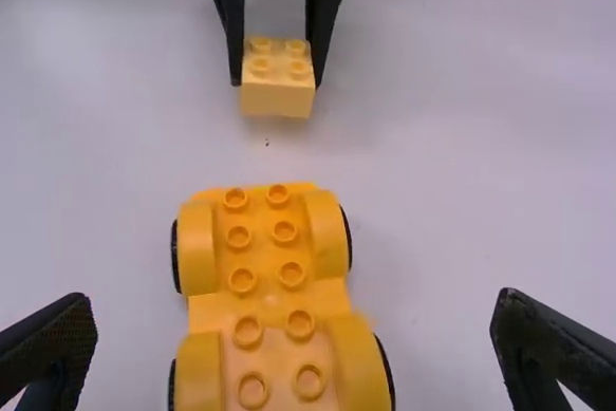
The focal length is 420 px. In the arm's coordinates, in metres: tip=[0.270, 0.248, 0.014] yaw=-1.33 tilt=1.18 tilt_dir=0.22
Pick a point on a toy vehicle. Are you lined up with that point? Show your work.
Toy vehicle: pixel (277, 339)
Spot straight below the gripper: (285, 358)
Gap right in the picture ≈ -0.003 m
Gap up in the picture ≈ 0.006 m
Picture right, in the arm's axes = (cos(yaw), sin(yaw)) = (cos(-1.33), sin(-1.33)) = (0.238, -0.971)
Picture up, in the arm's axes = (-sin(yaw), cos(yaw)) = (0.971, 0.238)
Move = gap right × picture right + gap up × picture up = -0.003 × (0.238, -0.971) + 0.006 × (0.971, 0.238) = (0.005, 0.004) m
Goal = tip + move = (0.270, 0.248) + (0.005, 0.004) = (0.275, 0.252) m
Length of the move = √(0.005² + 0.004²) = 0.006 m
Lined up (within 0.02 m)? 0.006 < 0.02, so yes
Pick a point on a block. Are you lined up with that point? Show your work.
Block: pixel (277, 80)
Spot straight below the gripper: (285, 358)
Gap right in the picture ≈ -0.004 m
Gap up in the picture ≈ 0.108 m
Picture right, in the arm's axes = (cos(yaw), sin(yaw)) = (cos(-1.33), sin(-1.33)) = (0.238, -0.971)
Picture up, in the arm's axes = (-sin(yaw), cos(yaw)) = (0.971, 0.238)
Move = gap right × picture right + gap up × picture up = -0.004 × (0.238, -0.971) + 0.108 × (0.971, 0.238) = (0.104, 0.030) m
Goal = tip + move = (0.270, 0.248) + (0.104, 0.030) = (0.374, 0.278) m
Length of the move = √(0.104² + 0.030²) = 0.108 m
Lined up (within 0.02 m)? 0.108 ≥ 0.02, so no
